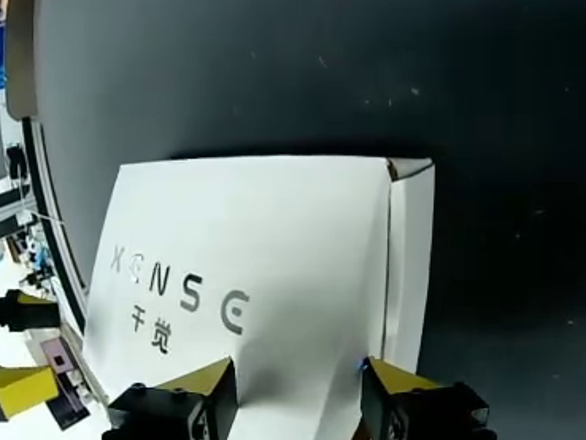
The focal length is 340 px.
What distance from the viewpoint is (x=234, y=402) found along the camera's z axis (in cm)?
10.6

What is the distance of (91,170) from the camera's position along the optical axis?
0.375m

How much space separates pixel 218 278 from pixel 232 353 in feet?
0.103

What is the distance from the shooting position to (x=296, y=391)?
0.101 metres

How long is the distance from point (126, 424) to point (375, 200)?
0.097 meters

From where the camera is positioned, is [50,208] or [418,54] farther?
[50,208]

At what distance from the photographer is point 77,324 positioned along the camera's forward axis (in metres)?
1.117

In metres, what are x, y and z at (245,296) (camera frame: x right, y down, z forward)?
(-0.018, 0.029, 0.125)

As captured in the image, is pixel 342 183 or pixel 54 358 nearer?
pixel 342 183

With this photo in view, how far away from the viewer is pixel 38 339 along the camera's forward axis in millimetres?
2315

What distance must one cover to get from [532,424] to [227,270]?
0.168 metres

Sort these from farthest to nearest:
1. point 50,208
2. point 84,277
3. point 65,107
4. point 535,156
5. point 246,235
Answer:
point 50,208
point 84,277
point 65,107
point 246,235
point 535,156

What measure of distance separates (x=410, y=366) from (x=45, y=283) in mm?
2109

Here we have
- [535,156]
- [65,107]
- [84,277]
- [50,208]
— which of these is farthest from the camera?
[50,208]

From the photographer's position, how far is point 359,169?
108 millimetres

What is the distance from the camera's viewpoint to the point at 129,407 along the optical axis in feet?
0.222

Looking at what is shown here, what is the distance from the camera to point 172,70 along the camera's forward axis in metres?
0.211

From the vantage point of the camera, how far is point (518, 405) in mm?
116

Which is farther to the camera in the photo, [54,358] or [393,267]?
[54,358]

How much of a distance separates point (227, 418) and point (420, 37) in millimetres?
155

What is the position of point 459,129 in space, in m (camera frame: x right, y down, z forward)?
(0.062, -0.035, 0.112)

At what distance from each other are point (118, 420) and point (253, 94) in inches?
6.30

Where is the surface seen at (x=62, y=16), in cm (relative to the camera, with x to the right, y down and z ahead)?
(-37.0, -33.6, 36.9)
